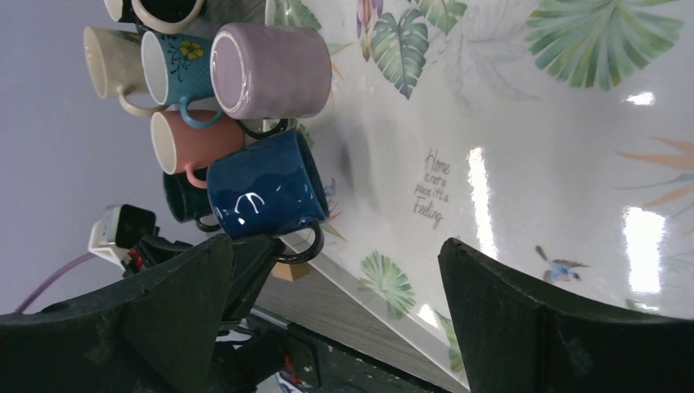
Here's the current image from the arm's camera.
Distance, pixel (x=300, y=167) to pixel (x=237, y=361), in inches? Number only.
14.4
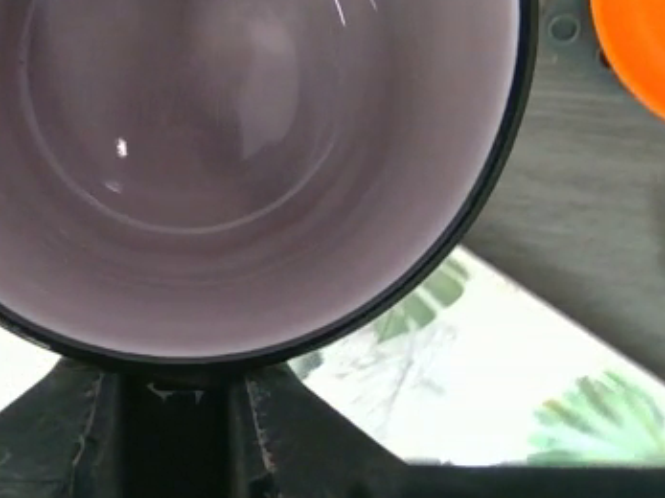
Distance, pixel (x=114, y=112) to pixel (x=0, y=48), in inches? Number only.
0.9
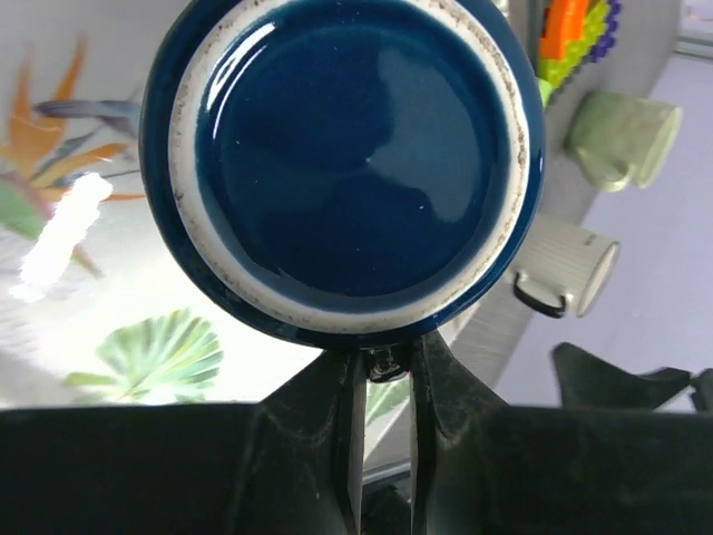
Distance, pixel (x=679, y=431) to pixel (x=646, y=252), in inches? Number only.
30.4
